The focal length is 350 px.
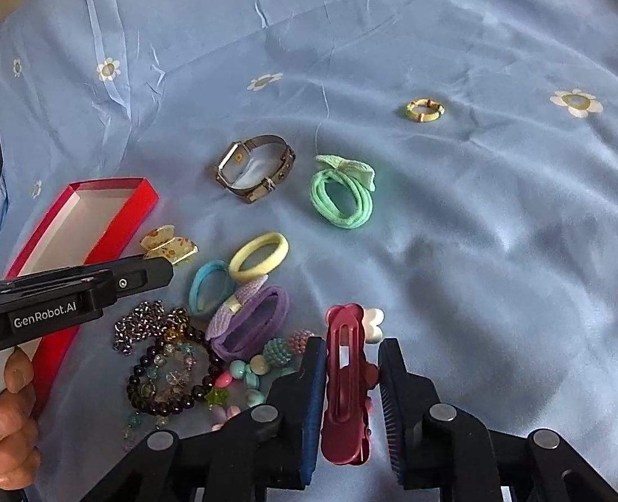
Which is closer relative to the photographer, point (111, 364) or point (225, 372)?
point (225, 372)

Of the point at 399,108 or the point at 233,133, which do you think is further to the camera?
the point at 233,133

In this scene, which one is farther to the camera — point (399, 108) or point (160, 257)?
point (399, 108)

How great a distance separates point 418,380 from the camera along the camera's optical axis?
9.0 centimetres

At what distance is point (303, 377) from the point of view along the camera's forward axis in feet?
0.309

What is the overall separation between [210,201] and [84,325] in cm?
15.3

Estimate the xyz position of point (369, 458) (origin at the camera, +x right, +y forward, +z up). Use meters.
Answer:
(0.021, 0.114, -0.080)

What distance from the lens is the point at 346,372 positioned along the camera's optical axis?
0.112 meters

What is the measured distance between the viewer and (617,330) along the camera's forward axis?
0.337 feet

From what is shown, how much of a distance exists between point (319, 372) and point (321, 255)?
0.098 metres

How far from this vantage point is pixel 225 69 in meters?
0.431

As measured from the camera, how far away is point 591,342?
10.4 cm

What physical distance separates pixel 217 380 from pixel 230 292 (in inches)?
2.07

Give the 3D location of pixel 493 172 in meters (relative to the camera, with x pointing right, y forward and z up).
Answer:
(0.098, 0.162, 0.043)

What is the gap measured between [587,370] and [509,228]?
8.1 centimetres

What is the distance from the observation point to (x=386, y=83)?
288 millimetres

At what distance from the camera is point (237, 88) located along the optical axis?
395mm

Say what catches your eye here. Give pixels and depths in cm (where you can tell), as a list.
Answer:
- maroon hair clip (345, 396): 10.6 cm
- blue flowered bedsheet (510, 211): 15.3 cm
- red box (118, 202)
- dark bead bracelet (168, 379)
- small ring (424, 110)
